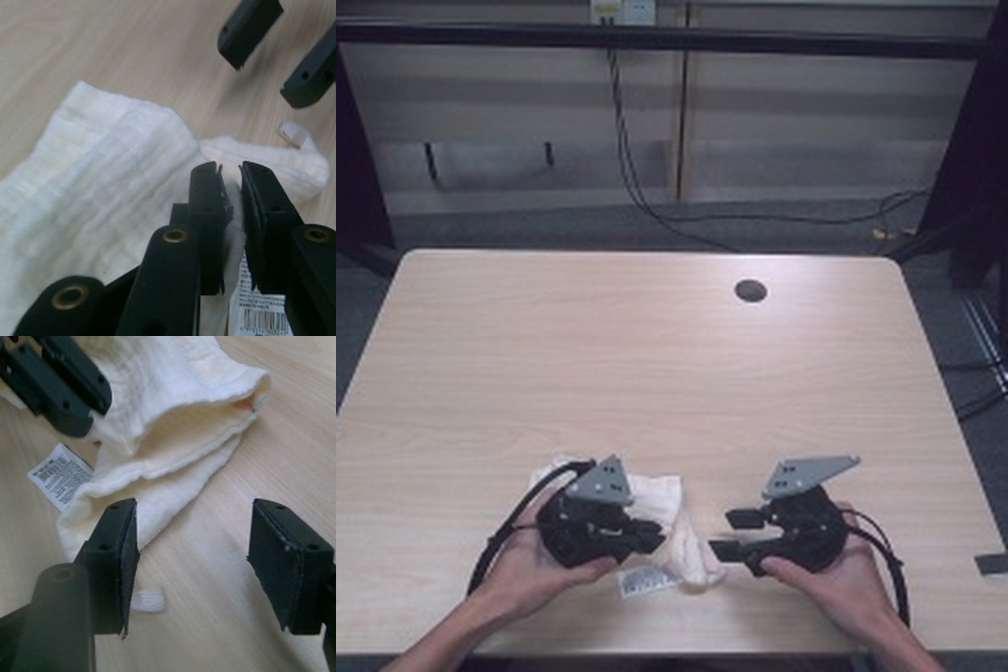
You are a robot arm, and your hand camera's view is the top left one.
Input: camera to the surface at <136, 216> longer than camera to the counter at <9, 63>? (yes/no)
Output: No
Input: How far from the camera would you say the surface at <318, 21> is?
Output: 22.5 centimeters
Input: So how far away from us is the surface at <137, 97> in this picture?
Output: 17.5 centimeters
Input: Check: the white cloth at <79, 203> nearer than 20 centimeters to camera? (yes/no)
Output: Yes
